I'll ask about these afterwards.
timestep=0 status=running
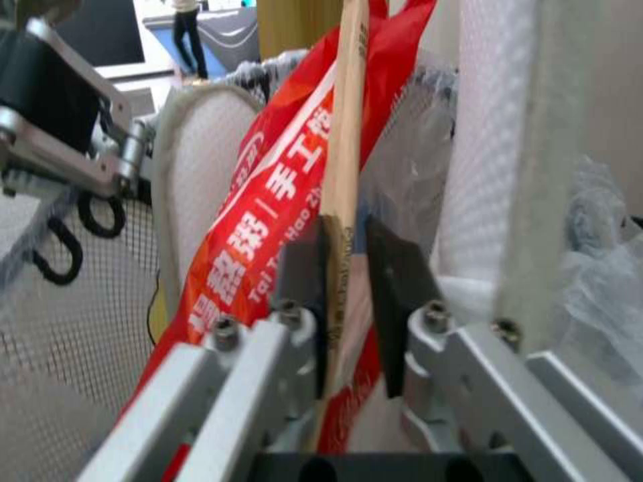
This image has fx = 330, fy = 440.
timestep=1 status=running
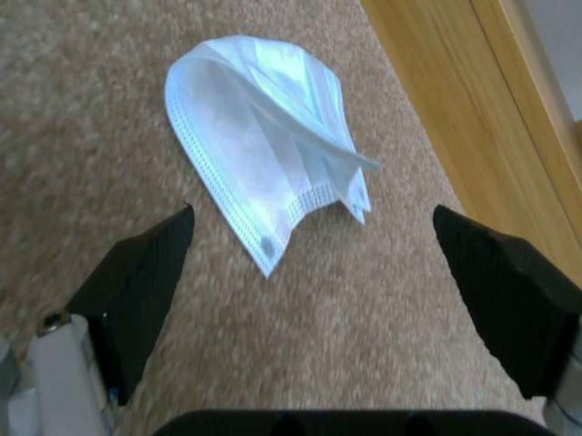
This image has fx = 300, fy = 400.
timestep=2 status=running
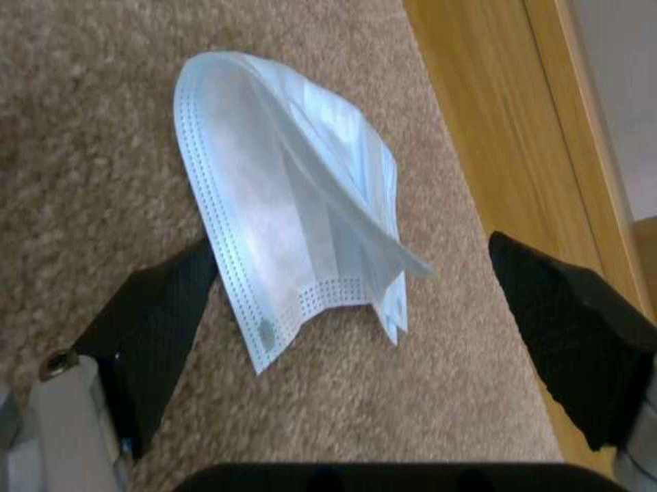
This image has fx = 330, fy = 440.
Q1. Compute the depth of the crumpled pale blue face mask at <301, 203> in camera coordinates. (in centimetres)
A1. Close to 13.7 cm.

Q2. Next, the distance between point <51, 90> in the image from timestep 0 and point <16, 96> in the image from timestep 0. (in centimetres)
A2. Roughly 1.3 cm.

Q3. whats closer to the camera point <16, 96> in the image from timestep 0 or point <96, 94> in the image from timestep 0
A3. That's point <16, 96> in the image from timestep 0.

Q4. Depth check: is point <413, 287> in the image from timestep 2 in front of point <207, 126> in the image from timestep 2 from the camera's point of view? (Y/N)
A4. N

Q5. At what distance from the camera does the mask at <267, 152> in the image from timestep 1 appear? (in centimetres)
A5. 15.4 cm from the camera.

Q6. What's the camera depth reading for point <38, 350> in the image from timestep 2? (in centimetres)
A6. Point <38, 350> in the image from timestep 2 sits about 8.1 cm away.

